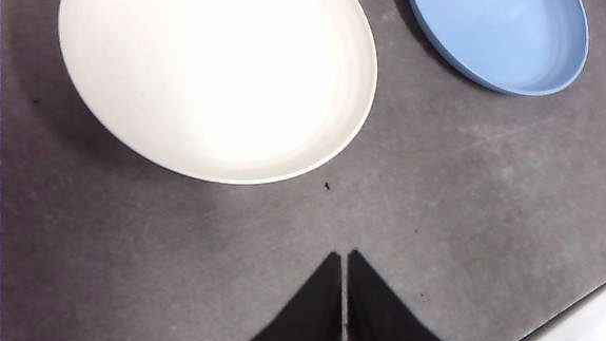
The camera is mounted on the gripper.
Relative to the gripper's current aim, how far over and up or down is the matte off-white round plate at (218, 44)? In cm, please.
left: 8.9, then up: 2.3

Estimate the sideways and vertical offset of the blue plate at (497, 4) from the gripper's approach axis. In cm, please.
right: 14.6, then up: 4.1

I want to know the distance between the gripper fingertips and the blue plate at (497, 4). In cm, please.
40.6

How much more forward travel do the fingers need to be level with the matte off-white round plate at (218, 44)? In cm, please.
23.2

